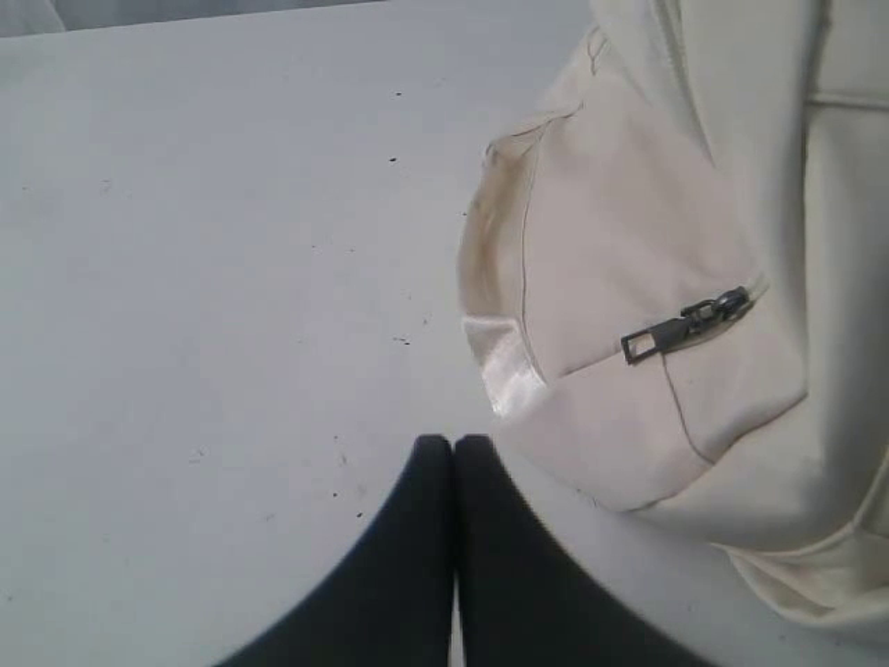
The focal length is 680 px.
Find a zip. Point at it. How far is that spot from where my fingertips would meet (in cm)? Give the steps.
Where the fingertips would meet: pixel (451, 484), depth ≈ 12.0 cm
Zip: pixel (729, 306), depth ≈ 20.4 cm
Forward = object depth − fingertip depth = 20.4 − 12.0 = 8.4 cm
Right of the fingertips ≈ 8.3 cm
Down from the fingertips ≈ -3.1 cm
Straight-line distance = √(forward² + right² + down²) = √(8.4² + 8.3² + (-3.1)²) = 12.2 cm
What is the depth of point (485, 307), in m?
0.28
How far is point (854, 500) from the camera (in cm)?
15.8
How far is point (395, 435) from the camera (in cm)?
27.4
